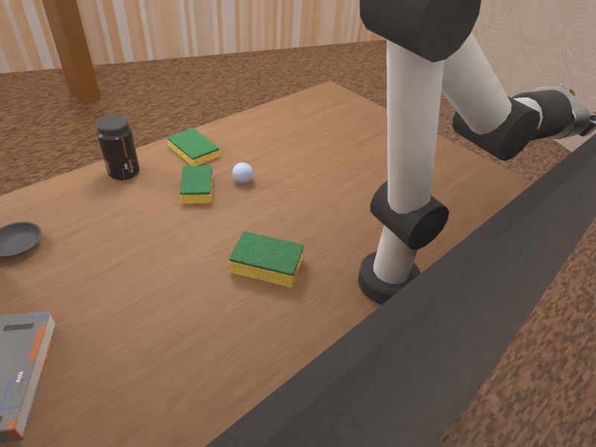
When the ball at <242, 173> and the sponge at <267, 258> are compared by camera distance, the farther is the ball.
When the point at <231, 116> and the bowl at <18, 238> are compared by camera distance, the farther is the point at <231, 116>.
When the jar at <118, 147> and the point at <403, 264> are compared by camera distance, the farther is the jar at <118, 147>.
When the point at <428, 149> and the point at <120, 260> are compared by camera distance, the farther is the point at <120, 260>.
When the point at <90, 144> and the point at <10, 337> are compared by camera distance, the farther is the point at <90, 144>.
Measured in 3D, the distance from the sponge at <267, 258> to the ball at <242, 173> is 24.4 cm.
